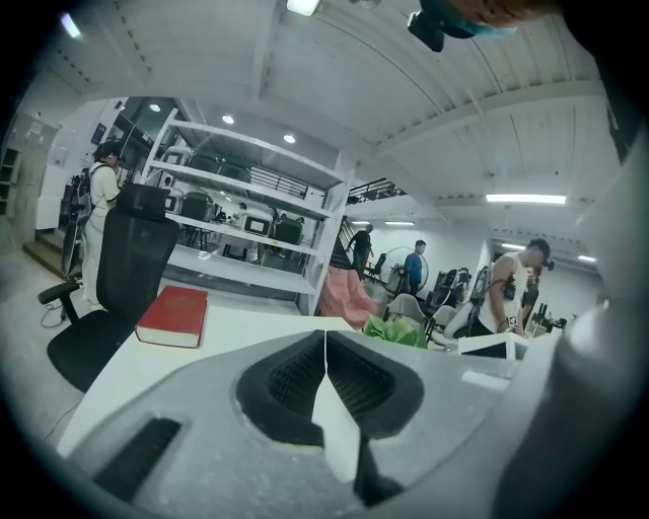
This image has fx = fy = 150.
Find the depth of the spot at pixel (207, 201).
120.1 cm or so.
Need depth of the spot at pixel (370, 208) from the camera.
521.7 cm.
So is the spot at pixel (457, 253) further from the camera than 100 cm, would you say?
yes
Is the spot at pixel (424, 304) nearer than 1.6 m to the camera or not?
no
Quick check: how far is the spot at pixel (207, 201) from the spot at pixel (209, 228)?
~31.3 cm
